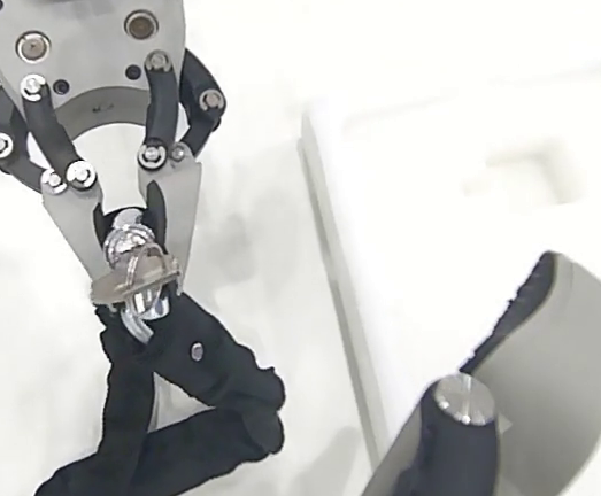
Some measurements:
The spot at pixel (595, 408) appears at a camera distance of 0.09 meters.
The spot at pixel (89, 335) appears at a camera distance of 0.32 meters.
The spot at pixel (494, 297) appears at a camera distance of 0.30 meters.
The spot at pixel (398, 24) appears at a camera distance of 0.39 meters.
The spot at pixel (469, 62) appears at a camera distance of 0.38 meters.
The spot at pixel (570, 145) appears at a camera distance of 0.33 meters.
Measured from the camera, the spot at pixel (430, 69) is 0.38 meters away.
